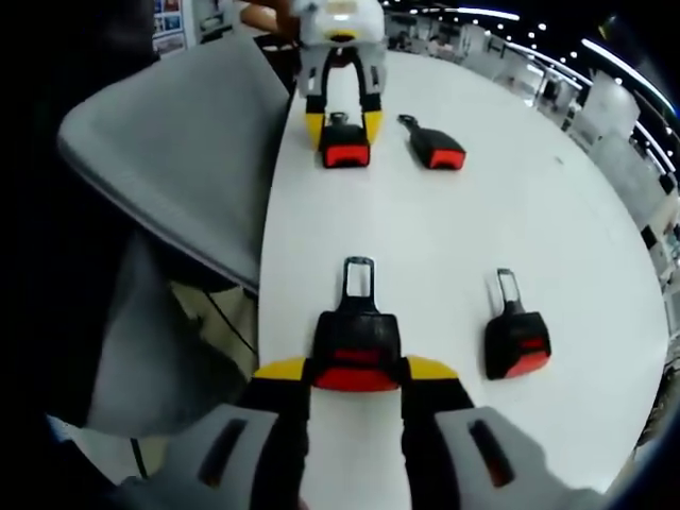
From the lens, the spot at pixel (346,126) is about 23.1 centimeters away.
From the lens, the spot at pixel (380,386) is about 10.3 centimeters away.
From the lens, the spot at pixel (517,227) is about 19.4 centimeters away.
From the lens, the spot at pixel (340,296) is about 15.4 centimeters away.
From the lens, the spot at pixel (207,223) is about 13.3 centimeters away.
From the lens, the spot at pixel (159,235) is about 9.9 centimeters away.
